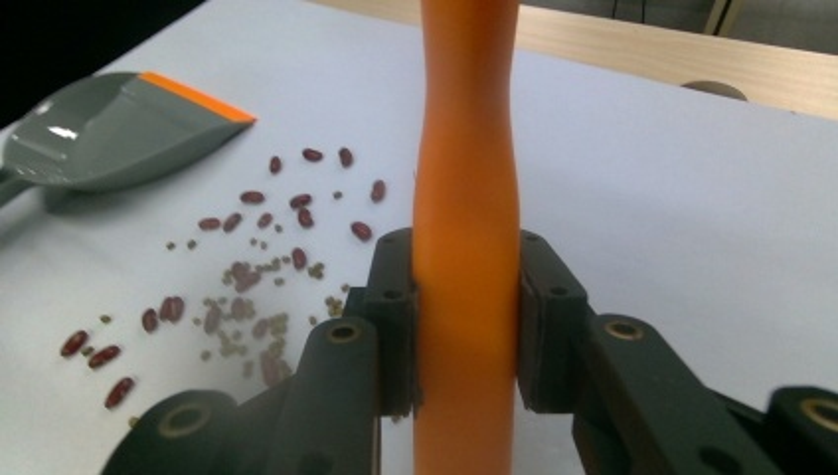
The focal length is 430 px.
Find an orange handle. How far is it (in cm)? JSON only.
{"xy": [467, 185], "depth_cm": 8.0}
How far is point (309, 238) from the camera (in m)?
0.272
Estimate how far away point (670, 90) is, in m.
0.295
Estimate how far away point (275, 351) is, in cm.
22.8
